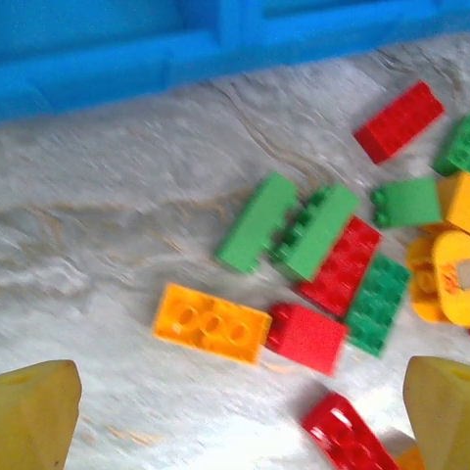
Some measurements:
1. Measured horizontally, which side edge of the photo is a longer distance from the red brick at <306, 337>: right or left?
left
2. Tap the red brick at <306, 337> on its left side, camera view. Does the red brick at <306, 337> end up farther or closer, relative to the orange brick at <210, 324>?
farther
